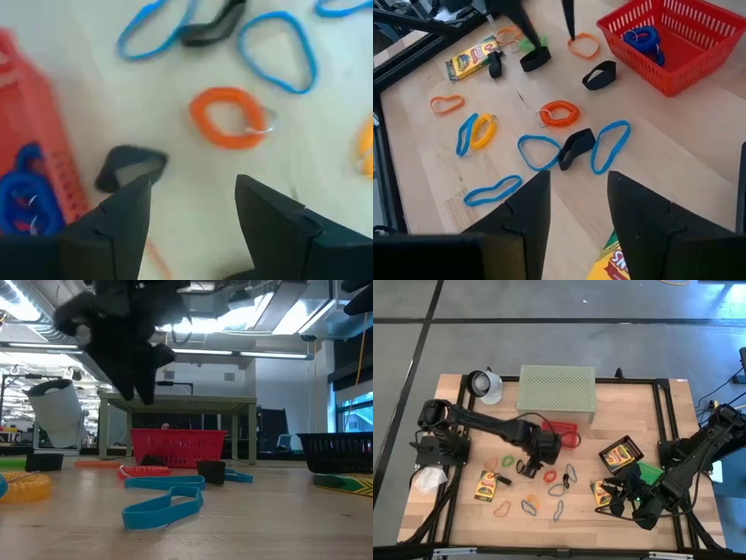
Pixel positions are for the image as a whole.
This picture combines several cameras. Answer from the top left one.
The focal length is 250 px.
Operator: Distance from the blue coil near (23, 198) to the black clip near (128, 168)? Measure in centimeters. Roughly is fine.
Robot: around 8 centimeters
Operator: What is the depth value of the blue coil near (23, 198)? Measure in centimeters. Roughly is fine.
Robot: around 18 centimeters
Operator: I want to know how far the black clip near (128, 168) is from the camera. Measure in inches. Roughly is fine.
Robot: around 7 inches
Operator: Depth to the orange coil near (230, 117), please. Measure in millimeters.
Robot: around 195 millimeters
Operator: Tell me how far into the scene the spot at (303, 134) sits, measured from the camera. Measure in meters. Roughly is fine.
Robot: around 0.20 meters
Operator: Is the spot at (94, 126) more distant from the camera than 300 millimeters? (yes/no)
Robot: no
